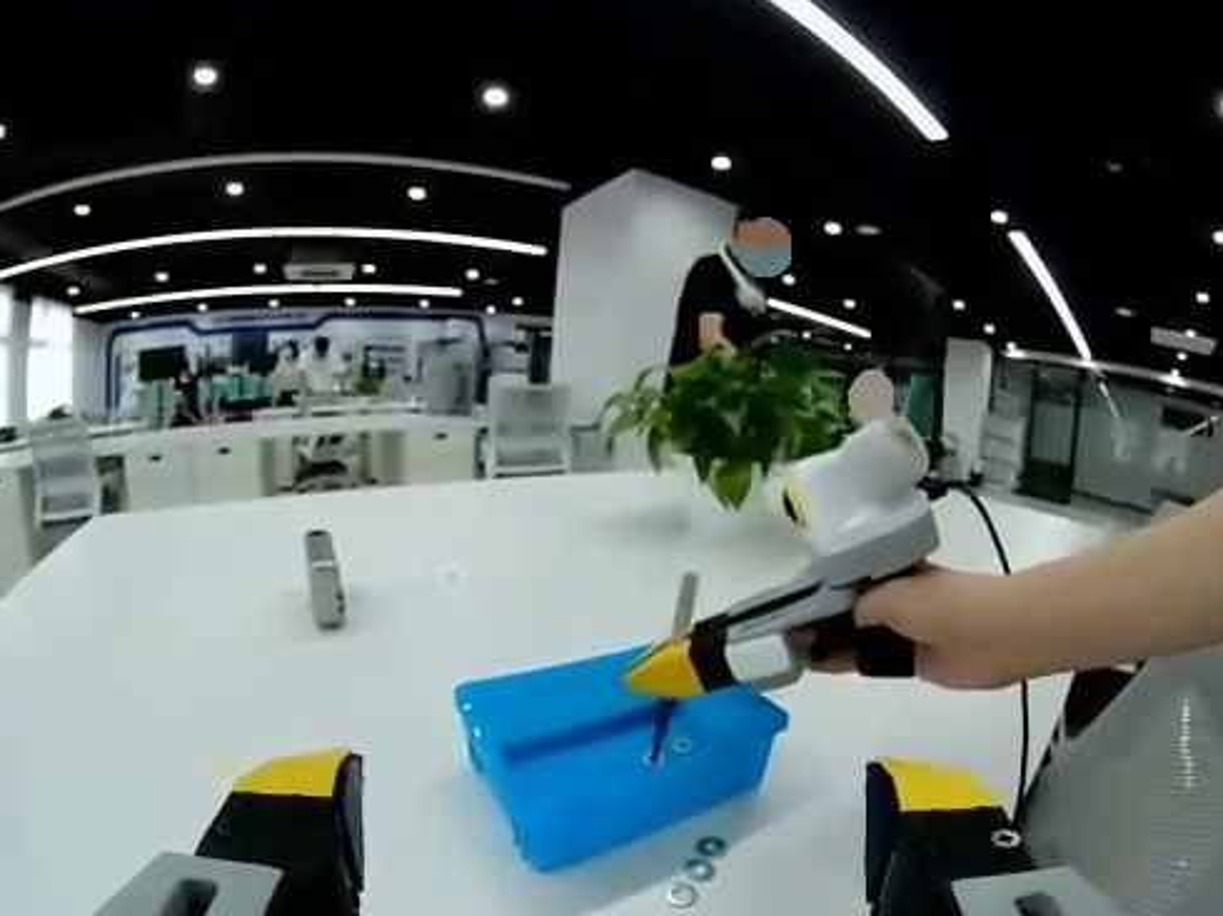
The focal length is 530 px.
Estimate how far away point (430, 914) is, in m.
0.179
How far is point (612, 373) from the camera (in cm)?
321.3
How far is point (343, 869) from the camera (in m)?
0.065
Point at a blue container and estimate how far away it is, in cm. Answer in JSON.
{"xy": [560, 737], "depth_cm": 32.4}
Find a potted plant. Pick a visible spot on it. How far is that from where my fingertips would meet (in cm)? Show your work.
Where the fingertips would meet: at (636, 755), depth ≈ 11.6 cm
Potted plant: at (737, 413), depth ≈ 70.4 cm
Forward = object depth - fingertip depth = 70.4 - 11.6 = 58.8 cm
Right of the fingertips ≈ 15.6 cm
Down from the fingertips ≈ -19.0 cm
Total distance = sqrt(forward^2 + right^2 + down^2) = sqrt(58.8^2 + 15.6^2 + (-19.0)^2) = 63.7 cm
